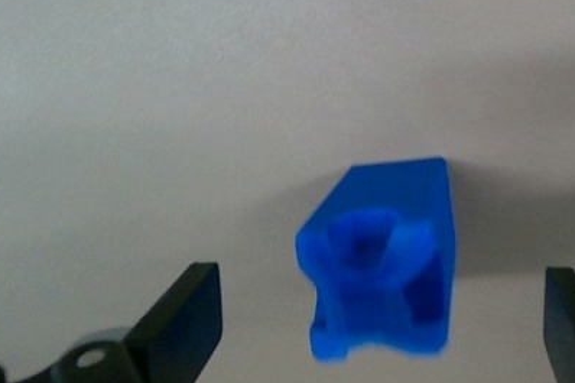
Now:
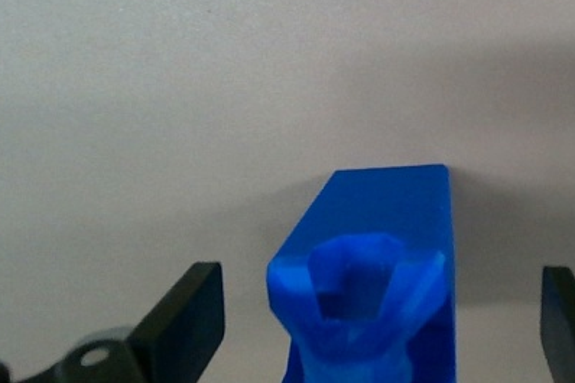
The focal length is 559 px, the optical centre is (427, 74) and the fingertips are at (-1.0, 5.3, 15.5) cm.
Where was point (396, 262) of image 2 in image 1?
[394, 228]
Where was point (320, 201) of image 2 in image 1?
[337, 188]
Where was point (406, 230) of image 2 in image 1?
[405, 206]
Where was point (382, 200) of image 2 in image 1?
[386, 185]
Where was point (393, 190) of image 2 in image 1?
[397, 178]
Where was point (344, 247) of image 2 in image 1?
[354, 220]
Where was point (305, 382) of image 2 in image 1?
[327, 321]
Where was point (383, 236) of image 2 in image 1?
[386, 211]
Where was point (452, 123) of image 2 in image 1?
[448, 122]
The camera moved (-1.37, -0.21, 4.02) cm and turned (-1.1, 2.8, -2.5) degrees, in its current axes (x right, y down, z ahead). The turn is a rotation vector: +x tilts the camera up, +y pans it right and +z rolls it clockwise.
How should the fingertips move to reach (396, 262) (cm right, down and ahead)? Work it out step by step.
Match in image 1: (394, 228)
Lens distortion: small
Corrected for the turn = (394, 228) rotated by (1.1, -2.8, 2.5) degrees = (360, 215)
Disparity in y = 215 - 262 = -47 px
Pixels from centre = 215 - 74 = 141 px
Depth = (focal length × move down - pixels from centre × move ahead) / disparity = (559 × (-0.21) - 141 × 4.02) / (-47) = (-117.39 - 566.82) / (-47) = -684.21 / (-47) = 14.6 cm
Right of the camera = (x - centre x) × depth / focal length = (396 - 427) × 14.6 / 559 = -0.8 cm
Down from the camera = (y - centre y) × depth / focal length = (262 - 74) × 14.6 / 559 = 4.9 cm
From the fingertips = (right, down, depth) - fingertips = (-0.8, 4.9, 14.6) - (-1.0, 5.3, 15.5) = (0.2, -0.4, -0.9) cm
Is that point where the fingertips would close? yes
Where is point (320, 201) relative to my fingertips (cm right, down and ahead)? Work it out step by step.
Match in image 1: (337, 188)
Lens distortion: small
Corrected for the turn = (337, 188) rotated by (1.1, -2.8, 2.5) degrees = (304, 173)
Disparity in y = 173 - 201 = -28 px
Pixels from centre = 173 - 74 = 99 px
Depth = (focal length × move down - pixels from centre × move ahead) / disparity = (559 × (-0.21) - 99 × 4.02) / (-28) = (-117.39 - 397.98) / (-28) = -515.37 / (-28) = 18.4 cm
Right of the camera = (x - centre x) × depth / focal length = (320 - 427) × 18.4 / 559 = -3.5 cm
Down from the camera = (y - centre y) × depth / focal length = (201 - 74) × 18.4 / 559 = 4.2 cm
From the fingertips = (right, down, depth) - fingertips = (-3.5, 4.2, 18.4) - (-1.0, 5.3, 15.5) = (-2.5, -1.1, 2.9) cm
Is that point where the fingertips would close? no
